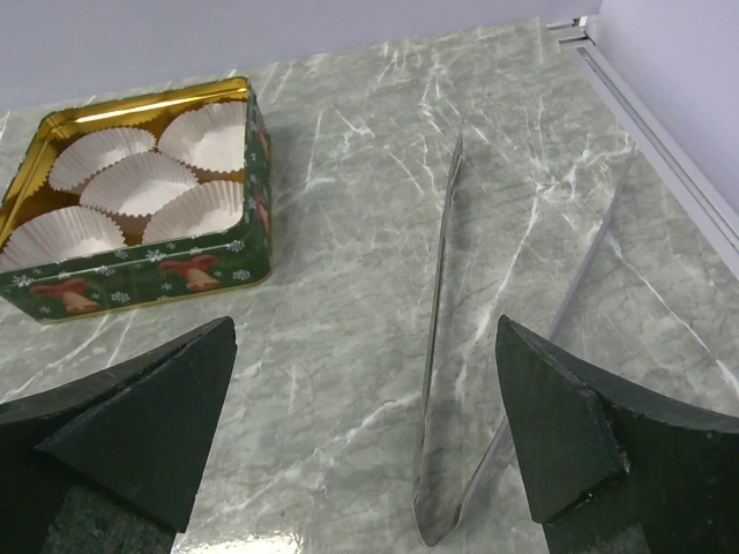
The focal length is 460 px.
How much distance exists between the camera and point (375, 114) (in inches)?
15.85

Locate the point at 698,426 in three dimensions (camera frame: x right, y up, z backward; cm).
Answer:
(4.5, -2.1, -6.3)

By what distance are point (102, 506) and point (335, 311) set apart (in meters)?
0.209

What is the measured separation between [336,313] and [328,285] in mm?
22

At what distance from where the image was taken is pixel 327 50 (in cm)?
47.5

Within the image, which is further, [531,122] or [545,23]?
[545,23]

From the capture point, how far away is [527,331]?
0.424 feet

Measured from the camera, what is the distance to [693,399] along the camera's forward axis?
234 millimetres

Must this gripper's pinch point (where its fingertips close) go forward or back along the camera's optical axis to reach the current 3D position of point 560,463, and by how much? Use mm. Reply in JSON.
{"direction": "back", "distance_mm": 54}

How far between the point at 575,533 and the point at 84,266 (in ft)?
0.948

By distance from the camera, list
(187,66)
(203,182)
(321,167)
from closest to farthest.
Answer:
1. (203,182)
2. (321,167)
3. (187,66)

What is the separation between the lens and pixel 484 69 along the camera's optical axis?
42.7cm

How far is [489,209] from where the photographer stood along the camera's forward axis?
32.5cm

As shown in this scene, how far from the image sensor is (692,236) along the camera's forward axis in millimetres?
294

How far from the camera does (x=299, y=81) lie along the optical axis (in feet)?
1.469

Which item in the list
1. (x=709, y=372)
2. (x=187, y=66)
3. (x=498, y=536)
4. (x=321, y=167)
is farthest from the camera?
(x=187, y=66)

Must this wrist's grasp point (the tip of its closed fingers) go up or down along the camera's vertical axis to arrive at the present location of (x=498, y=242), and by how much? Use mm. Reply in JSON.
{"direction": "up", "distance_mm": 40}

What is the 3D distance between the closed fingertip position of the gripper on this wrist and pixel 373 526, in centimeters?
12.2

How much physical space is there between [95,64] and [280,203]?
28.3cm

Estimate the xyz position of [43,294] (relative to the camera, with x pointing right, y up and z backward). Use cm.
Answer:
(-21.0, -1.3, -28.1)

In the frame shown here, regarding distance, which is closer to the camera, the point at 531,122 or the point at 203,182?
the point at 203,182

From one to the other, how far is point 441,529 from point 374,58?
0.421 metres

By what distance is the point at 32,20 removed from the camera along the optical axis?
1.370 ft

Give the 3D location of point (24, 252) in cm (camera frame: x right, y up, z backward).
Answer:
(-23.9, 1.5, -30.4)

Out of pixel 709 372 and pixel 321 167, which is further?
pixel 321 167

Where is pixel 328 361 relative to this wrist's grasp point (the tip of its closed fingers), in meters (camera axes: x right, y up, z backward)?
(-0.024, -0.033, -0.119)

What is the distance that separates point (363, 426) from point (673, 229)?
239 mm
